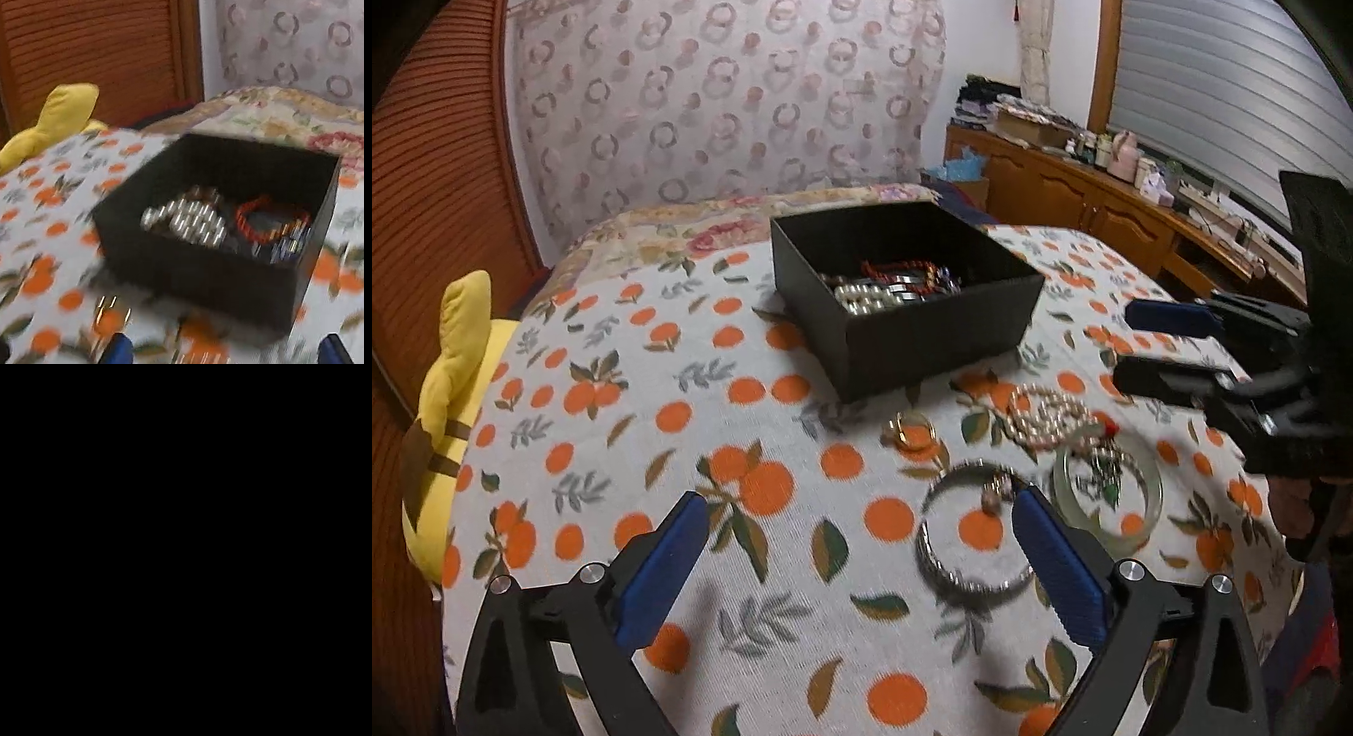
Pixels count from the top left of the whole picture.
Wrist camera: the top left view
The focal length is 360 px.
The distance from the camera to the black open box located at (205, 272) comes out to nineteen centimetres.
The direct distance between the yellow plush toy located at (52, 120) and the point at (249, 8) works out to one hundred seventy-nine centimetres.
Between the yellow plush toy located at (52, 120) and the point at (118, 284), the one that comes first in depth is the point at (118, 284).
The real-world distance between the black open box located at (205, 272) and the point at (118, 284) is approximately eight centimetres.
The depth of the point at (249, 8) is two hundred two centimetres.
Along the camera's viewing axis, the point at (174, 164) is twenty-nine centimetres out.
The point at (216, 339) lies at roughly nineteen centimetres from the camera.
